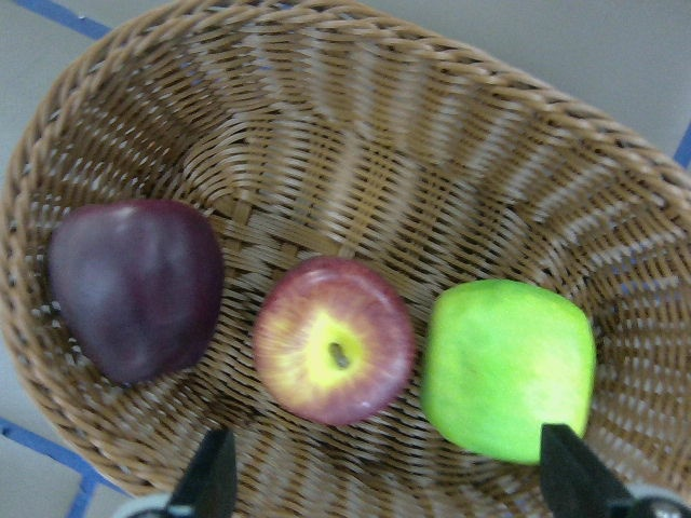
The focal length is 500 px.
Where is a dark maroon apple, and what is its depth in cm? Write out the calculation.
Pixel: (135, 264)
Opposite edges: (127, 201), (149, 379)
Span in the image = sqrt((149 - 127)^2 + (379 - 201)^2) = 179 px
Real span: about 7.8 cm
Depth = focal length * real span / span in the image = 500 * 7.8 / 179 = 21.8 cm
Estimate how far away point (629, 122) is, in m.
0.279
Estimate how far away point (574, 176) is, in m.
0.239
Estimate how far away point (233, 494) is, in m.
0.145
